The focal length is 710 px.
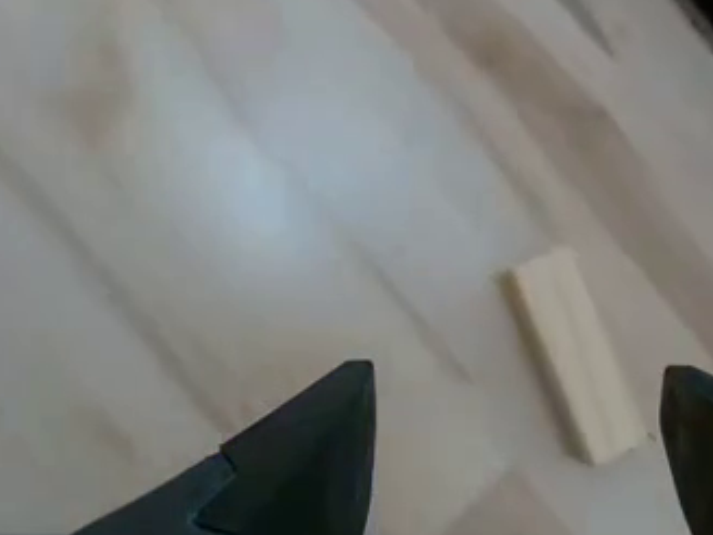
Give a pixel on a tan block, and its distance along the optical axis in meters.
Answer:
[579, 355], 0.240 meters

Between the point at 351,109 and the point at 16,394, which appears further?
the point at 351,109

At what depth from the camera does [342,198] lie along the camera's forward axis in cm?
25.1

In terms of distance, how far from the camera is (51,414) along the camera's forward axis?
23.2 cm

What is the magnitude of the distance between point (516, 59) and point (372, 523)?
0.579 ft

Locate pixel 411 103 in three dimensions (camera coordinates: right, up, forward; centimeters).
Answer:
(2.1, 6.0, 25.9)

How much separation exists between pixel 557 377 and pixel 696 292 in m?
0.073

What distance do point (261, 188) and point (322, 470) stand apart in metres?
0.178

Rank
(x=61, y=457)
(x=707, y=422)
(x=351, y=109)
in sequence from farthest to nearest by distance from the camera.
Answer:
(x=351, y=109) > (x=61, y=457) > (x=707, y=422)

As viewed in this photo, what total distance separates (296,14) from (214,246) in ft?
0.290

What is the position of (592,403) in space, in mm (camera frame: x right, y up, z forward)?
(83, -48, 238)

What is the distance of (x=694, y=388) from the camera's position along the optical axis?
8.9cm

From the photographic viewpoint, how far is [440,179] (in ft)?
0.842

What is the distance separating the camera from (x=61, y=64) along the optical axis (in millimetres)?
246

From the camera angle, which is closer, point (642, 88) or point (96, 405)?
point (96, 405)

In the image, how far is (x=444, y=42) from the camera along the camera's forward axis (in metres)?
0.263

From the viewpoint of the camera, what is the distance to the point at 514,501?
0.245 meters

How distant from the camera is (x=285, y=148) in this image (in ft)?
0.825
